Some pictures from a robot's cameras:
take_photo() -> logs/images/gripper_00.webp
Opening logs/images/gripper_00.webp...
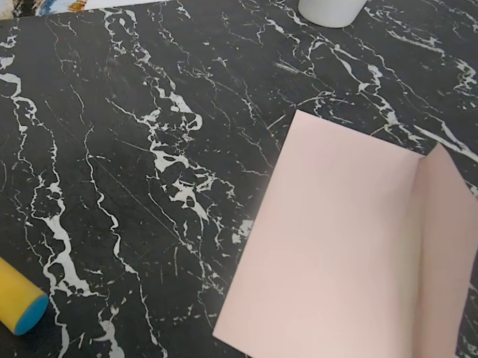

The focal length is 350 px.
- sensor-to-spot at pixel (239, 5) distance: 18.2 inches
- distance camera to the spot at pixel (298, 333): 8.6 inches
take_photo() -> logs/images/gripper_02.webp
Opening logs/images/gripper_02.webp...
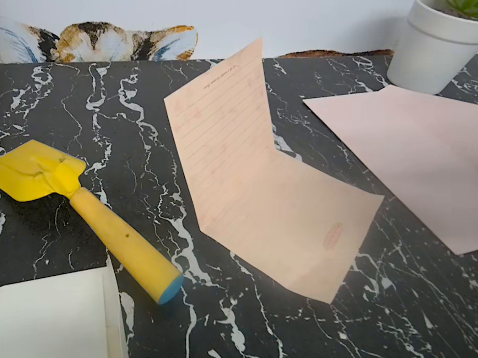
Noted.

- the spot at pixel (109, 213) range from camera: 9.2 inches
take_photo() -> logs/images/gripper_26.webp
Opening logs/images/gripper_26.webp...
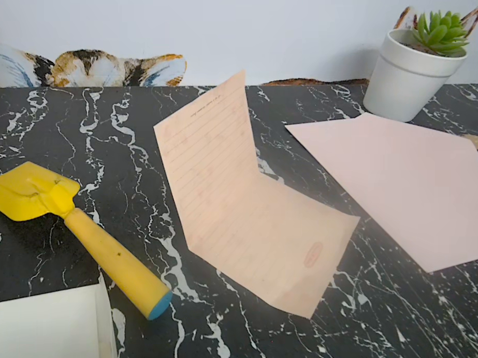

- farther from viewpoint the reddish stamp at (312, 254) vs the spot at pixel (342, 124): The spot at pixel (342, 124)
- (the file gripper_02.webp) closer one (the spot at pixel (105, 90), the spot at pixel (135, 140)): The spot at pixel (135, 140)
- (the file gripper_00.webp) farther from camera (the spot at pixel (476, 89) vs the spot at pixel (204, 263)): The spot at pixel (476, 89)
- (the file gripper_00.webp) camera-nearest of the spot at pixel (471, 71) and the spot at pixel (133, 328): The spot at pixel (133, 328)
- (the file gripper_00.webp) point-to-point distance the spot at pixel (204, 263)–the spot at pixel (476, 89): 13.9 inches
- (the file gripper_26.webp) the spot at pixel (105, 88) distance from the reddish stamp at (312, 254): 12.9 inches
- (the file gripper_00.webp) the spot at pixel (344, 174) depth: 12.3 inches
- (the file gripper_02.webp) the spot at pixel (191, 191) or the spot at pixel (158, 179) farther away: The spot at pixel (158, 179)
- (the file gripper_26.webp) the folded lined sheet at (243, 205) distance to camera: 13.8 inches
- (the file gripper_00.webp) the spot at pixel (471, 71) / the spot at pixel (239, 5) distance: 10.2 inches
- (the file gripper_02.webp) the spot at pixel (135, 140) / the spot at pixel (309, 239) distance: 7.2 inches
